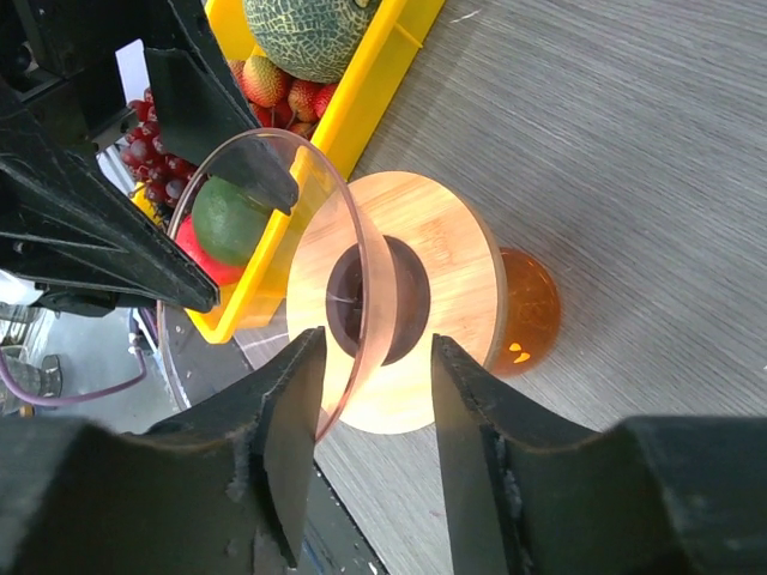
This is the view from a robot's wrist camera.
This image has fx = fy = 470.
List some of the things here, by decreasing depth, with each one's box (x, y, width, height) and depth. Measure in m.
- red strawberry: [289, 122, 26, 17], 0.418 m
- red strawberry: [288, 79, 34, 43], 0.403 m
- red strawberry: [313, 84, 25, 35], 0.386 m
- yellow plastic crate: [187, 0, 258, 344], 0.345 m
- green melon: [243, 0, 138, 84], 0.333 m
- green avocado: [192, 176, 79, 90], 0.203 m
- round wooden lid: [286, 172, 221, 262], 0.193 m

